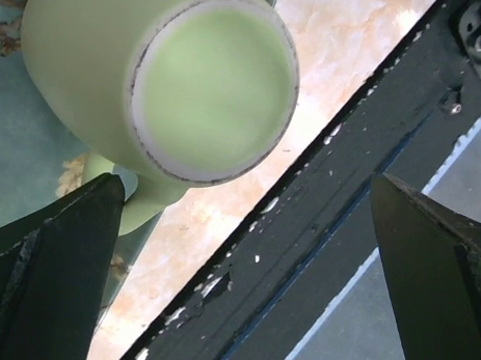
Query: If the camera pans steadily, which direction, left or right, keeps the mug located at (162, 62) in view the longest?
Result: Left.
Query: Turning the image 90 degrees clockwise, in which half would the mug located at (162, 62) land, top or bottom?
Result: Top.
